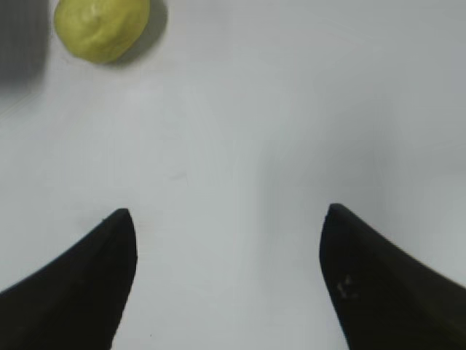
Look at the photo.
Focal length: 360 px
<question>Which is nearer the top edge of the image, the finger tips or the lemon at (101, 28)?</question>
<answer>The lemon at (101, 28).</answer>
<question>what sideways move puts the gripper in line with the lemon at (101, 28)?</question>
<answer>Left: 3.7 in.</answer>
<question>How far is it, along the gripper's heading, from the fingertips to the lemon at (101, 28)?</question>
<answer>7.4 in.</answer>
